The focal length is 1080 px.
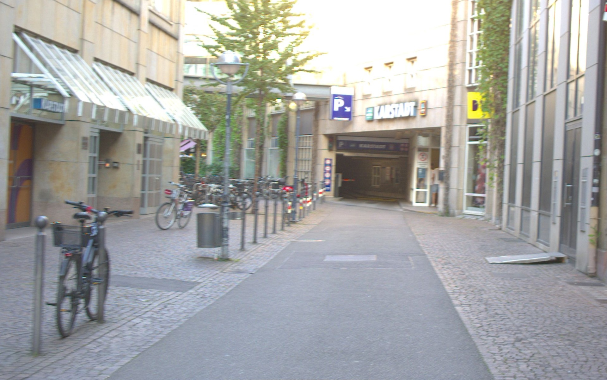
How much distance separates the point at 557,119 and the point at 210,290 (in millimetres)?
9804

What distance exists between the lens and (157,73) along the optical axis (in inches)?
1191

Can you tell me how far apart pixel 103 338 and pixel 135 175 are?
19.7 m

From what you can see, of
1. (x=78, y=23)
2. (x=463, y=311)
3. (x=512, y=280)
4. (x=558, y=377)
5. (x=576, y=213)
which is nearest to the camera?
(x=558, y=377)

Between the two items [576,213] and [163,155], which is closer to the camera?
[576,213]

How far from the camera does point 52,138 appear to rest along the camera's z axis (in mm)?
23862

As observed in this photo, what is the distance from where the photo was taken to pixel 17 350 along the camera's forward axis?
882cm

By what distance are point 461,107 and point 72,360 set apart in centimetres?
3155

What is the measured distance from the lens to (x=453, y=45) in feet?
131

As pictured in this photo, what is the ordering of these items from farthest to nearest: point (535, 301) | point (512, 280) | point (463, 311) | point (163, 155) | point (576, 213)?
point (163, 155) > point (576, 213) > point (512, 280) > point (535, 301) > point (463, 311)

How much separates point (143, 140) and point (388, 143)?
25.7 meters

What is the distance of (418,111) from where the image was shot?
139 ft

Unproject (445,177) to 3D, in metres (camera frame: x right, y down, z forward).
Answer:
(6.06, -0.35, 45.57)

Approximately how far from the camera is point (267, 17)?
37.1 meters

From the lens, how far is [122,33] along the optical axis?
26.4 m

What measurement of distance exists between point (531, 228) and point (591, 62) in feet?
25.1

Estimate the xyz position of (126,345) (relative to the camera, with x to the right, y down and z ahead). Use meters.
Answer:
(-1.53, 1.38, 9.47)

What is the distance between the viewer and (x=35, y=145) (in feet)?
77.4

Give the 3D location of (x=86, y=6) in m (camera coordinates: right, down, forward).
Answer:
(-4.63, -3.84, 23.33)

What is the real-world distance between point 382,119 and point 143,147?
19.2 meters

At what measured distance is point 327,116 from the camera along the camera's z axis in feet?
177

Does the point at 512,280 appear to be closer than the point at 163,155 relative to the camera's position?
Yes
